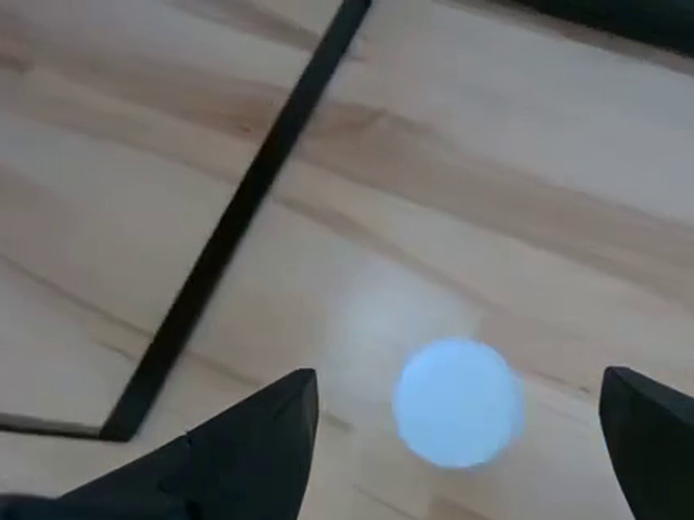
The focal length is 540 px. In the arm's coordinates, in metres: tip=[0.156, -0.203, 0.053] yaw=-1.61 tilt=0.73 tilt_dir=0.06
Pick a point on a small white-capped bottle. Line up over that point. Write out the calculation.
Small white-capped bottle: at (456, 401)
Spot straight below the gripper: (460, 392)
Offset right in the image: about -0.001 m
Offset up in the image: about -0.003 m
Image right, in the arm's axes = (cos(yaw), sin(yaw)) = (cos(-1.61), sin(-1.61)) = (-0.039, -0.999)
Image up, in the arm's axes = (-sin(yaw), cos(yaw)) = (0.999, -0.039)
Move = offset right * image right + offset up * image up = -0.001 * (-0.039, -0.999) + (-0.003) * (0.999, -0.039) = (-0.003, 0.001) m
New position = tip + move = (0.156, -0.203) + (-0.003, 0.001) = (0.153, -0.202) m
Length of the move = sqrt((-0.003)^2 + 0.001^2) = 0.003 m
Lined up to begin with (within 0.02 m)? 0.003 < 0.02, so yes
